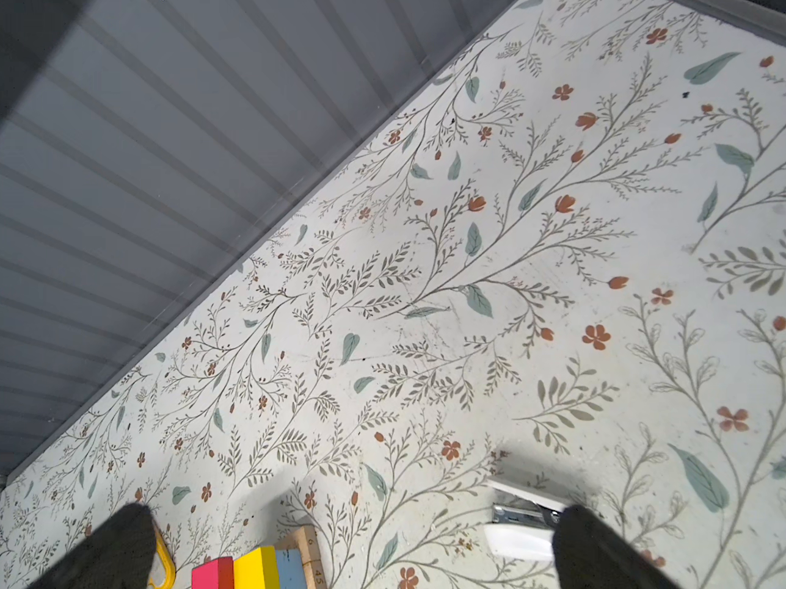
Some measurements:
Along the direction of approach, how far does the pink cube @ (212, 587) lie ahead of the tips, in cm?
11.5
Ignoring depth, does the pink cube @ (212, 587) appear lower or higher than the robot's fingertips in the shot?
lower
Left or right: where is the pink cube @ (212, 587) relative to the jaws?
left
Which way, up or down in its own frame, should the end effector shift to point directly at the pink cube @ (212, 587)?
down
